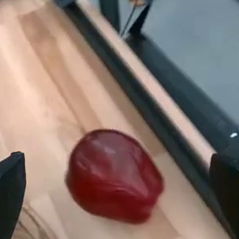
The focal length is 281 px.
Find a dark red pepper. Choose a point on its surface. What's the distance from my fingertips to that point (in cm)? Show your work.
Where the fingertips would meet: pixel (123, 163), depth ≈ 10.9 cm
Dark red pepper: pixel (115, 175), depth ≈ 22.5 cm
Forward = object depth - fingertip depth = 22.5 - 10.9 = 11.6 cm
Right of the fingertips ≈ 0.5 cm
Down from the fingertips ≈ 3.0 cm
Straight-line distance = √(forward² + right² + down²) = √(11.6² + 0.5² + 3.0²) = 12.0 cm
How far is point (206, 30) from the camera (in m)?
1.430
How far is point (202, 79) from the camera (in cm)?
130.2
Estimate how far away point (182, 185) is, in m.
0.284
